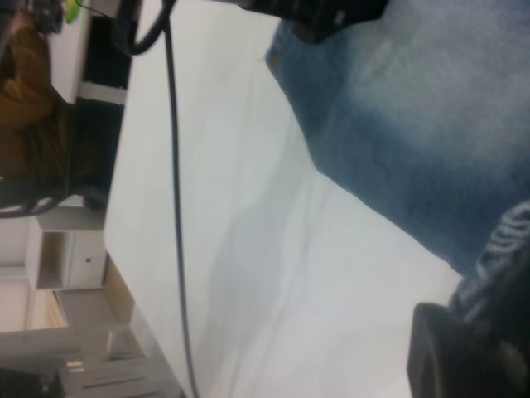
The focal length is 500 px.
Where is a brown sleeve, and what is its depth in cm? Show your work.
Position in the image: (26, 94)
Endpoints: (27, 28), (27, 125)
Span in pixels = 125 − 28 = 97 px
Physical span ≈ 34.0 cm
Distance from the camera = focal length × physical span / span in pixels = 500 × 34.0 / 97 = 175.3 cm
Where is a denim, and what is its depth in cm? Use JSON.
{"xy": [411, 101], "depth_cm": 31.5}
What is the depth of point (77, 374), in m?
1.350
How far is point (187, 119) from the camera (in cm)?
60.7
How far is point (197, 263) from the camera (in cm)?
57.4
